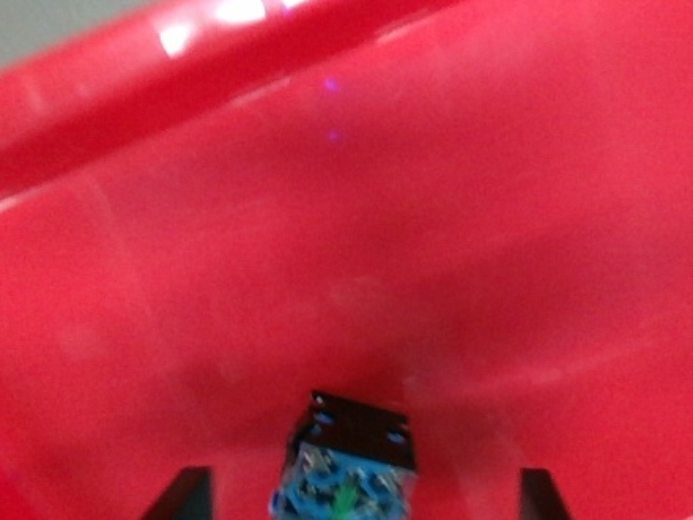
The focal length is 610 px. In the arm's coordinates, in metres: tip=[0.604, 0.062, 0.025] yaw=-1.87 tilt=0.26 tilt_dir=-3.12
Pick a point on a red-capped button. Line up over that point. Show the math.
Red-capped button: pixel (345, 494)
Where the gripper would land: (366, 482)
Error right in the image: about -0.006 m
Error up in the image: about -0.003 m
Image right, in the arm's axes = (cos(yaw), sin(yaw)) = (cos(-1.87), sin(-1.87)) = (-0.295, -0.956)
Image up, in the arm's axes = (-sin(yaw), cos(yaw)) = (0.956, -0.295)
Move = error right * image right + error up * image up = -0.006 * (-0.295, -0.956) + (-0.003) * (0.956, -0.295) = (-0.001, 0.007) m
Goal = tip + move = (0.604, 0.062) + (-0.001, 0.007) = (0.603, 0.069) m
Distance to move = sqrt((-0.001)^2 + 0.007^2) = 0.007 m
Lined up already (within 0.02 m)? 0.007 < 0.02, so yes
